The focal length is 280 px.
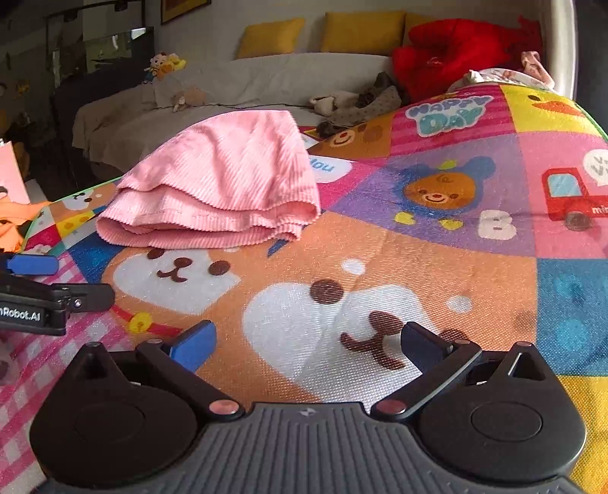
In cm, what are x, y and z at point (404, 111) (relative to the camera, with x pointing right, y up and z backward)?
(16.0, 24.3, -40.6)

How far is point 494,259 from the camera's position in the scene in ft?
0.599

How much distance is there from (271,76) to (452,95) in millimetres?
1080

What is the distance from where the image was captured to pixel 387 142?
0.399 m

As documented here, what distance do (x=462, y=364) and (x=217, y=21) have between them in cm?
213.4

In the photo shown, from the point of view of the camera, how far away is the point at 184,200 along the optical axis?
21.6 cm

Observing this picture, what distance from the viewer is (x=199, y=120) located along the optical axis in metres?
1.088

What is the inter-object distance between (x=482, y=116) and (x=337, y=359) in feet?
1.208

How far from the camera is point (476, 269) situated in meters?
0.181

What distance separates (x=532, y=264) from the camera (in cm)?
16.2

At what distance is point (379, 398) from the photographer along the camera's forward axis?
123 millimetres

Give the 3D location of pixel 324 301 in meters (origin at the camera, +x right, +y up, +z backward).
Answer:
(0.010, -0.027, -0.174)

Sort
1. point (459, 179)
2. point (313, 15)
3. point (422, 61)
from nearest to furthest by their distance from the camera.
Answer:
point (459, 179) → point (422, 61) → point (313, 15)

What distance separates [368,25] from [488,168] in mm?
1118

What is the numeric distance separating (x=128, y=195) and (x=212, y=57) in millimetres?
1885

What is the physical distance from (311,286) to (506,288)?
0.135 metres

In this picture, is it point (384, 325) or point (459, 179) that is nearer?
point (384, 325)

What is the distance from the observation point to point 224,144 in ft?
0.821

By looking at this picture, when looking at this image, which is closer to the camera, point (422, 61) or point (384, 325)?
point (384, 325)

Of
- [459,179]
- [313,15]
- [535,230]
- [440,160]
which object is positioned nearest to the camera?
[535,230]

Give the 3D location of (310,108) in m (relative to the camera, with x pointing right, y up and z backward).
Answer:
(0.011, 0.602, -1.037)

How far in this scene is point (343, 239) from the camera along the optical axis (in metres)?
0.226
